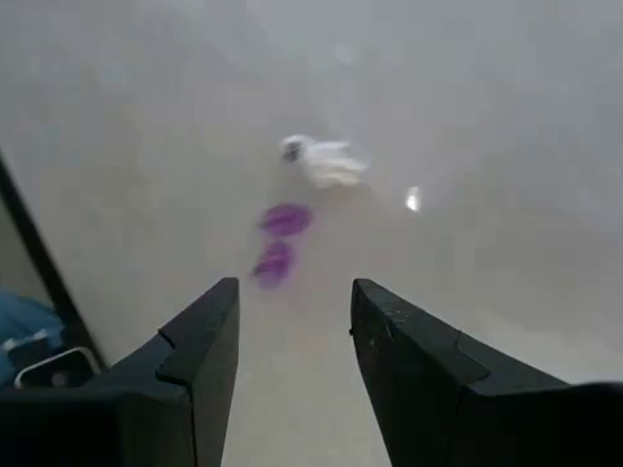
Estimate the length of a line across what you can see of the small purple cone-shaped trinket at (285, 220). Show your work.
Actual span ~ 2.3 cm
Edge pixels: (262, 220), (310, 220)
Span in the image = 310 - 262 = 48 px
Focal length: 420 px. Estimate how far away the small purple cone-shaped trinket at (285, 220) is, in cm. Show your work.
Depth = focal length * actual span / span in the image = 420 * 2.3 / 48 = 20.1 cm
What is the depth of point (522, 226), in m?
0.15
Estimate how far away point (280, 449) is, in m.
0.20
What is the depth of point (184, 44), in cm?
20.7
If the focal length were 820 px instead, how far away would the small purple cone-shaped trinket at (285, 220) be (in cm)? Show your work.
Depth = focal length * actual span / span in the image = 820 * 2.3 / 48 = 39.3 cm
